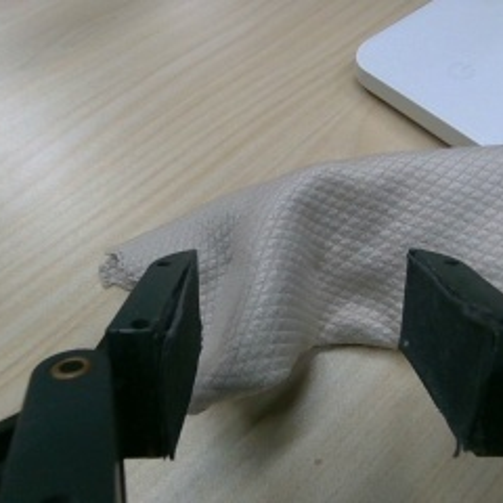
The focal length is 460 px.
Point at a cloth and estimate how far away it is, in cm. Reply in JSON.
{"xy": [367, 242], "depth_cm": 12.3}
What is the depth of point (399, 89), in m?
0.184
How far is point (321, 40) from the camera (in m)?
0.233
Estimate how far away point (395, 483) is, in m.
0.118
